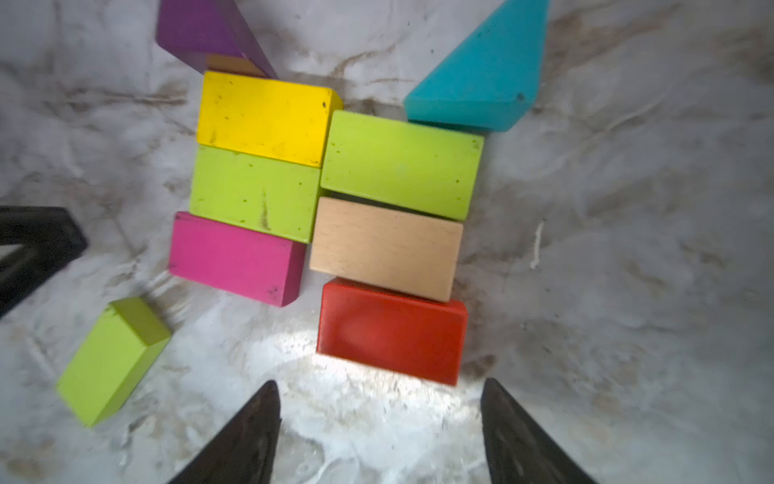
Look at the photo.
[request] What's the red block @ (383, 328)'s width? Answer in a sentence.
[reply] The red block @ (383, 328) has a width of 0.027 m.
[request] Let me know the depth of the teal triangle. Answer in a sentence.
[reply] Relative to the camera, the teal triangle sits at a depth of 0.085 m.
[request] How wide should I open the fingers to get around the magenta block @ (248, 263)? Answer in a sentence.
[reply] Side to side, the width of the magenta block @ (248, 263) is about 0.028 m.
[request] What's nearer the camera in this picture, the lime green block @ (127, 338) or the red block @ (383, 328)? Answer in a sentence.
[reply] In this photo, of the lime green block @ (127, 338) and the red block @ (383, 328), the one closer to the camera is the red block.
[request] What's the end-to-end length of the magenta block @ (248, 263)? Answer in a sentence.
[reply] From one end to the other, the magenta block @ (248, 263) is roughly 0.062 m.
